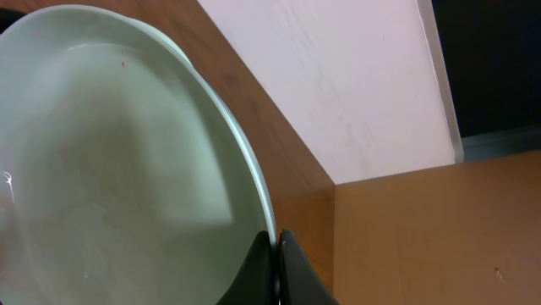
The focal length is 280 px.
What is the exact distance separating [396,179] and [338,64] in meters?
0.460

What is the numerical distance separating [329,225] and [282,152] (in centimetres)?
30.7

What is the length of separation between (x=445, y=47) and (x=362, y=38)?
19.2 centimetres

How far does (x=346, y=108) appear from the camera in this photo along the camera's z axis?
730 mm

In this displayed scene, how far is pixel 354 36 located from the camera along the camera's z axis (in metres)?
0.585

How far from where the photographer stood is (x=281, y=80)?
2.275 ft

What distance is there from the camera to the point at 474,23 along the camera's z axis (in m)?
0.563

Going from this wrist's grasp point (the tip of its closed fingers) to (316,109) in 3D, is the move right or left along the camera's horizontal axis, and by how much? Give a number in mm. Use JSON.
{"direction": "right", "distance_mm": 132}

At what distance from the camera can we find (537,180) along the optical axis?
70.8cm

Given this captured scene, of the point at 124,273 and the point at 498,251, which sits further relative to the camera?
the point at 498,251

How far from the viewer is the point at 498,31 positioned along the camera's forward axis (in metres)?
0.571

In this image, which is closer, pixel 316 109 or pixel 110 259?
pixel 110 259

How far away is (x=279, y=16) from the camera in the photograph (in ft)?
1.884

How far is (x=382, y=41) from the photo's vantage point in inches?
23.11

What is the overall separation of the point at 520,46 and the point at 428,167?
0.391 m

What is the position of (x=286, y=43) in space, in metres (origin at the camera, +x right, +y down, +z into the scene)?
(0.041, -0.243, 0.618)

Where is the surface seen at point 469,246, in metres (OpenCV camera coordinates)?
(0.511, 0.240, 0.688)

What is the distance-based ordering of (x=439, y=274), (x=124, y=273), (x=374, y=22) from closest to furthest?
(x=124, y=273)
(x=374, y=22)
(x=439, y=274)

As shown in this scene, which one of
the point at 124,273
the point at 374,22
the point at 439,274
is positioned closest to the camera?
the point at 124,273

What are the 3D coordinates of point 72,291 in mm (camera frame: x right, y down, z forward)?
(-97, 69, 135)

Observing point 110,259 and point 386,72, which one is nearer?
point 110,259

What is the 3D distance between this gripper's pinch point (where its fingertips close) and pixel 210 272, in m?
0.037

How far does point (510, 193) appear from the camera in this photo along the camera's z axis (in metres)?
0.716

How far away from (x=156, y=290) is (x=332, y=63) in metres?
0.612

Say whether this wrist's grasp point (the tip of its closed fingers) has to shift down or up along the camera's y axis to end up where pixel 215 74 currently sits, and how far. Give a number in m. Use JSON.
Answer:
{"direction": "up", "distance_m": 0.185}

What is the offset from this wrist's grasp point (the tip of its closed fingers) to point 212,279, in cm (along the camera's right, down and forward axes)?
(-2.4, 2.0, 2.2)

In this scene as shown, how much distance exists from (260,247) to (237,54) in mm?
623
